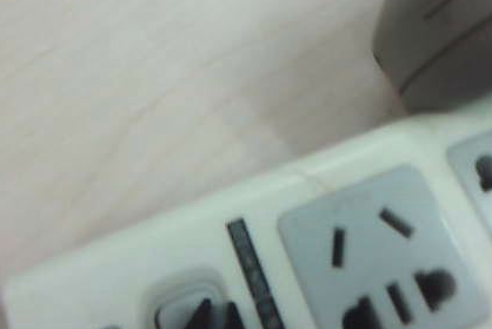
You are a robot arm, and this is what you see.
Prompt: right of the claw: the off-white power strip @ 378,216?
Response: Yes.

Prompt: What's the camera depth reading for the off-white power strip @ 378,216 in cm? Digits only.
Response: 11

